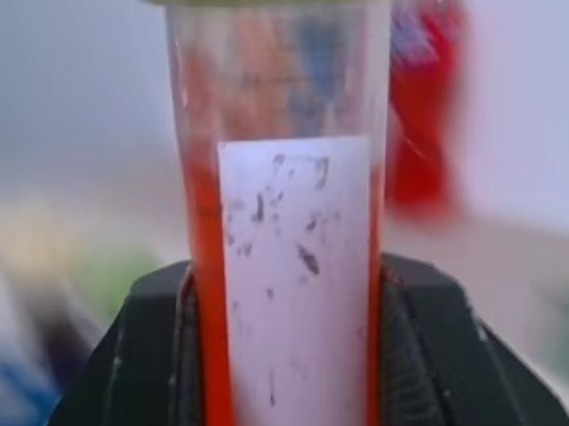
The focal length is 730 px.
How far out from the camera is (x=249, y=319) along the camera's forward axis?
8.5cm

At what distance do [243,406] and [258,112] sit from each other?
0.04 metres

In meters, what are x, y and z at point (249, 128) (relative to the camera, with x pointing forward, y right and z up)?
(0.080, -0.004, 0.009)

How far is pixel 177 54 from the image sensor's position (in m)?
0.09

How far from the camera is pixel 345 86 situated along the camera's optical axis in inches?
3.24

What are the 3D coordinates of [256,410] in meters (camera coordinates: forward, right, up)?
(0.089, -0.003, -0.024)

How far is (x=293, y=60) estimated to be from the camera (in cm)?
7.9

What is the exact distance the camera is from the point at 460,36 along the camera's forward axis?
0.58 m

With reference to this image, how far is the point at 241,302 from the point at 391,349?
1.9 centimetres

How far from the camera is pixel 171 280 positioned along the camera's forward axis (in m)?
0.09

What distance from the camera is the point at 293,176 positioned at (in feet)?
0.26

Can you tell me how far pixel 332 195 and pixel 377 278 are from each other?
0.054ft

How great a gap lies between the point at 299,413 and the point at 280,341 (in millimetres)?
10

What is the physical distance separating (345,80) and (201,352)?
0.04 m

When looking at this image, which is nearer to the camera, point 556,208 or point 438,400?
point 438,400

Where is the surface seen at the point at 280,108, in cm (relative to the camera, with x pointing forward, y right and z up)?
(7.9, 0.0, 1.1)

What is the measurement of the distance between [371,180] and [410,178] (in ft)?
1.81

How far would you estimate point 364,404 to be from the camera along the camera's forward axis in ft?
0.30

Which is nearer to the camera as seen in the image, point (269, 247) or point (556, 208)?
point (269, 247)

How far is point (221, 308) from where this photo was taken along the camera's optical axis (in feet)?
0.29
